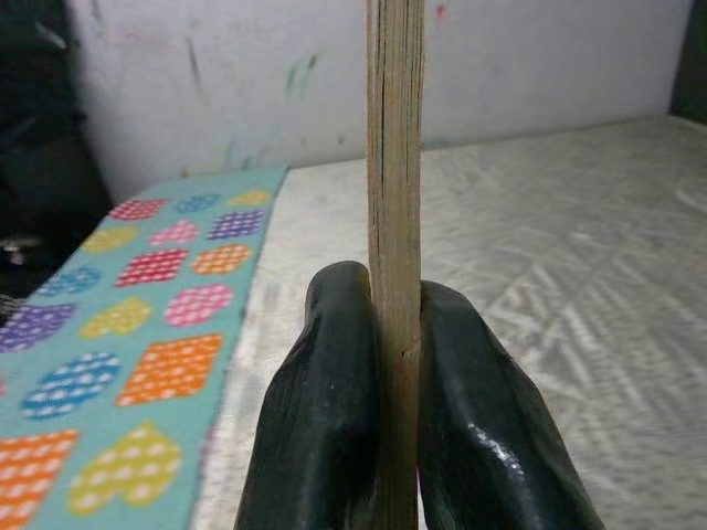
### What is the direct line distance between pixel <166, 343> and pixel <491, 179> (m)? Tell me briefly.
~0.84m

### How far from the camera would you say pixel <491, 179> is (m)? Tell me briefly.
Its depth is about 1.14m.

### Pixel <546, 351> is how far from the camera (m)? Tell me briefly.
Approximately 0.60m.

### Please report the distance between the lens and pixel <438, 271>. Give it in m. Tell me briefly.
It's 0.80m away.

### At what distance from the camera does pixel <166, 343> appear (m)? Tell me briefly.
The camera is 0.73m from pixel <166, 343>.

### Which of these two is further from the camera: pixel <421, 307>, pixel <618, 404>? Tell me briefly.
Looks like pixel <618, 404>.

